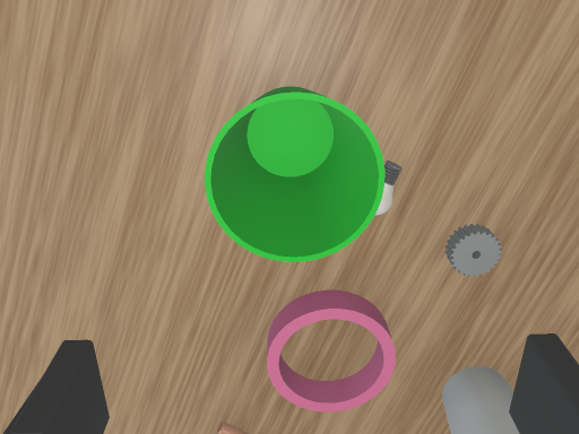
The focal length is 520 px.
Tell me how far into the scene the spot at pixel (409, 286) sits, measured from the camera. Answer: 37.9 centimeters.
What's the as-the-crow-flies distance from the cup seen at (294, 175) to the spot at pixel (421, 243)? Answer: 10.4 centimeters.
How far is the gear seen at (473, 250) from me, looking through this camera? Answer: 35.3 centimeters.
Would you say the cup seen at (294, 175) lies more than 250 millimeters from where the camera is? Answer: Yes.
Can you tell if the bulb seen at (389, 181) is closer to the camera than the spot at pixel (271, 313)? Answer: Yes.
